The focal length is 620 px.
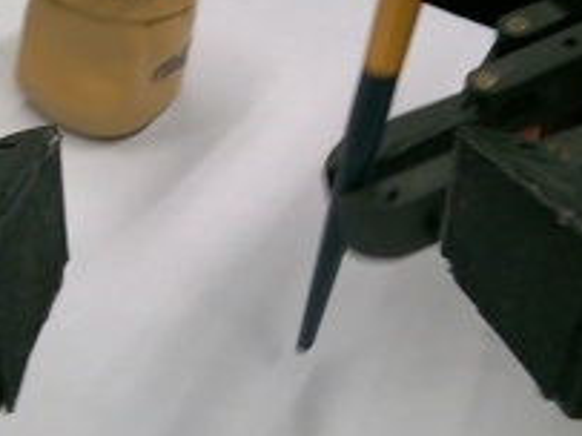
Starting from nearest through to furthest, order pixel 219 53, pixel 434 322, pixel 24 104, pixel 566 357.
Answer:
pixel 566 357
pixel 434 322
pixel 24 104
pixel 219 53

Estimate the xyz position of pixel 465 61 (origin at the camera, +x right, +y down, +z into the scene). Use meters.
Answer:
(0.111, -0.101, 0.410)

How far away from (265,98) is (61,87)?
113 mm

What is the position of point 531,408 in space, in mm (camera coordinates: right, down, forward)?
(83, 66, 236)

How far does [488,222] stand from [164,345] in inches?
5.46

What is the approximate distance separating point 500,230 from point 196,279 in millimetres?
152

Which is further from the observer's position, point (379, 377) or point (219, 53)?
point (219, 53)

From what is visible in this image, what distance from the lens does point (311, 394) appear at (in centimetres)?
21.3

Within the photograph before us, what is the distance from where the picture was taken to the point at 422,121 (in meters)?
0.165

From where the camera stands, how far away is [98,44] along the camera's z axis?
9.32 inches

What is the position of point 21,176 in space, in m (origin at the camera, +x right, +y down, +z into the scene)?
(-0.039, -0.006, 0.085)

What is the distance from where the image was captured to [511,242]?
93 millimetres

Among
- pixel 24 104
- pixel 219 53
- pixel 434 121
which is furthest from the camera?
pixel 219 53

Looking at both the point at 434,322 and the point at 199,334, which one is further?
the point at 434,322

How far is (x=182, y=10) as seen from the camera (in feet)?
0.819

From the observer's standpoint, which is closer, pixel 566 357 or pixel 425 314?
pixel 566 357

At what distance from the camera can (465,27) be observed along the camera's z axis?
44.7cm

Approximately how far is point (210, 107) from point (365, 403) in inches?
6.35

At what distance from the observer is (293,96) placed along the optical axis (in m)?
0.334

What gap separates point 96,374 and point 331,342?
0.274 feet

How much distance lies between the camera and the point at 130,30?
0.770 feet

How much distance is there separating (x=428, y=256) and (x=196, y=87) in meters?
0.141

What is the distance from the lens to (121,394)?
0.193 metres
